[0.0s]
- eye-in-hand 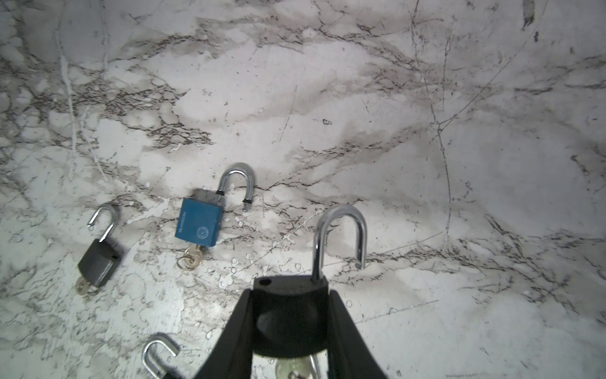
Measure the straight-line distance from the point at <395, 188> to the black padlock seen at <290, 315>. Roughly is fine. 148 mm
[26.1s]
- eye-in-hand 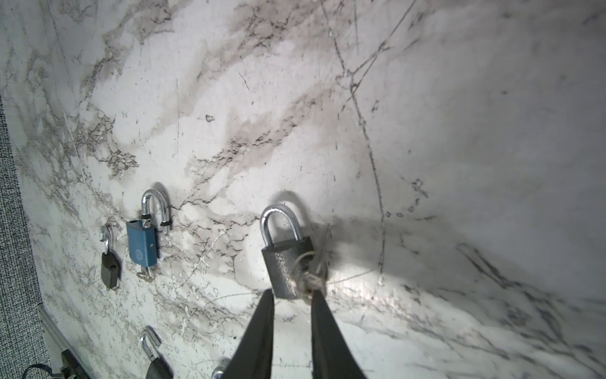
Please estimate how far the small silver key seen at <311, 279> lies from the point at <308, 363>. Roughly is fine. 66 mm
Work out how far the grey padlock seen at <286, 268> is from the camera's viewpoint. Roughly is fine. 116 mm
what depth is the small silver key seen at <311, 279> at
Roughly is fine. 109 mm
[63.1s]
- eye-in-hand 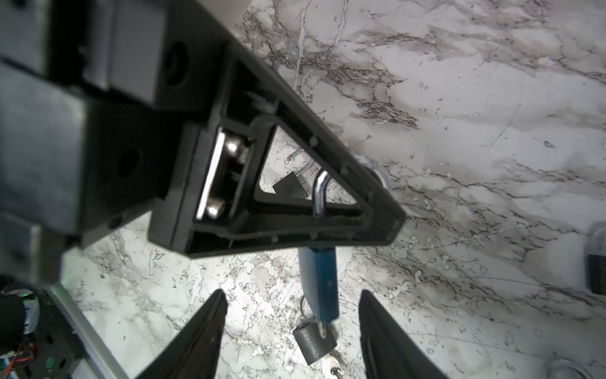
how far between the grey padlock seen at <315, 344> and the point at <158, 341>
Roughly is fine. 175 mm
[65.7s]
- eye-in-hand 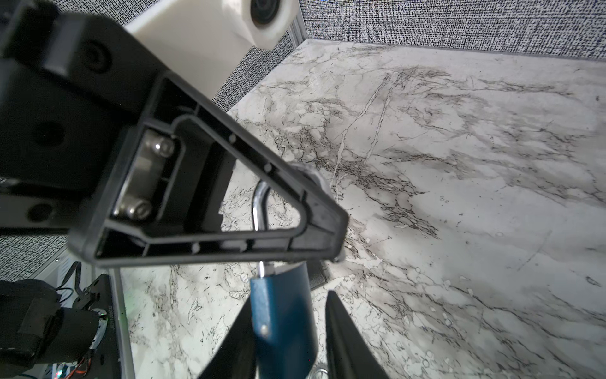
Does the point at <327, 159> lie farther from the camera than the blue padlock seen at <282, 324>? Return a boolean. true
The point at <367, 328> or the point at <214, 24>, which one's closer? the point at <214, 24>
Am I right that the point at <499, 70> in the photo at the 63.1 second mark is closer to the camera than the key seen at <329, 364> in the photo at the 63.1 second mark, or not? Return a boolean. false
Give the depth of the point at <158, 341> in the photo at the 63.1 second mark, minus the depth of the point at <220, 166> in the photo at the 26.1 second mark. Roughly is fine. 82 mm
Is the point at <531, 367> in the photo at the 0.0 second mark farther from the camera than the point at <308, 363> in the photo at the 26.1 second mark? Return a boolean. true
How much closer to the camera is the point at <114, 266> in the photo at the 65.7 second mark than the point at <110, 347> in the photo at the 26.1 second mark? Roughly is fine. 254 mm
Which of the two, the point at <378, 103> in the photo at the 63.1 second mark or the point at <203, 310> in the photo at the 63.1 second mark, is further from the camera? the point at <378, 103> in the photo at the 63.1 second mark
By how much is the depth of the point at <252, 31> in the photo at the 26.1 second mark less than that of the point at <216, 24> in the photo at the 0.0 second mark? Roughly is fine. 93 mm
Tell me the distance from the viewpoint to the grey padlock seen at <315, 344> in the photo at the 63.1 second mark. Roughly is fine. 189 mm
